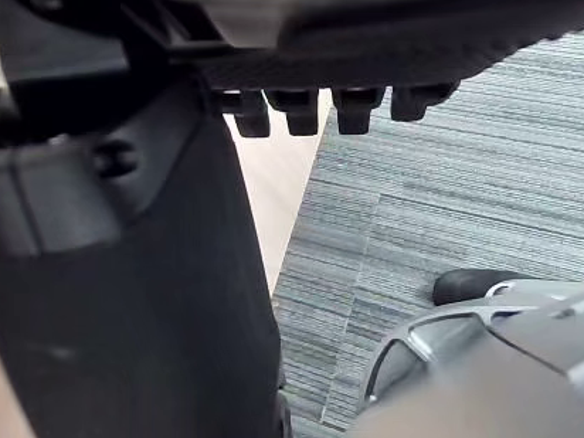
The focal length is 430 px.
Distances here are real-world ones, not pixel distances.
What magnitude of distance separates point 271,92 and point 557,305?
0.098 meters

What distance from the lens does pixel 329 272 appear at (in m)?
0.601

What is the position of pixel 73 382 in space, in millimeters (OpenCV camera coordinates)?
(-28, 21, 57)

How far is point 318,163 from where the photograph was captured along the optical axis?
0.634 m

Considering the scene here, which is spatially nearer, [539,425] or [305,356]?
[539,425]

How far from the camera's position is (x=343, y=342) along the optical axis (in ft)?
1.901

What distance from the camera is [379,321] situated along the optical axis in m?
0.573

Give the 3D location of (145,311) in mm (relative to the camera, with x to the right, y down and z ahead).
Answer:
(-19, 12, 56)

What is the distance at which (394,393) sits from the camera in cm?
12.4

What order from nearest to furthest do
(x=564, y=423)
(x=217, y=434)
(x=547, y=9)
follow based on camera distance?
(x=547, y=9) < (x=217, y=434) < (x=564, y=423)

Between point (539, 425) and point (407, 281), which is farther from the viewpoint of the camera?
point (407, 281)

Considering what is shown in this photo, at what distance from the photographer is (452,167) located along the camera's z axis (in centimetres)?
58.5

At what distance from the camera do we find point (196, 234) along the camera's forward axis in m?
0.062

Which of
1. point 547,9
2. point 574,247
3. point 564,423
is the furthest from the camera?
point 574,247

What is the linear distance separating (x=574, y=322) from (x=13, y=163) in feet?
0.391

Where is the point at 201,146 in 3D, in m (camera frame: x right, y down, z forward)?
(-0.013, -0.011, 0.063)

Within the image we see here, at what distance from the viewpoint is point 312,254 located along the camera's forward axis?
61.1 centimetres

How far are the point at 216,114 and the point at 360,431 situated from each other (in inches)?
3.63

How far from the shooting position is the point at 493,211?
1.842 ft

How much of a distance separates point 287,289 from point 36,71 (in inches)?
22.52

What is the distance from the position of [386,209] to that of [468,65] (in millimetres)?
541

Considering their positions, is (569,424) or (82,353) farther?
(569,424)

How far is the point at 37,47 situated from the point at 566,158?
64.2cm
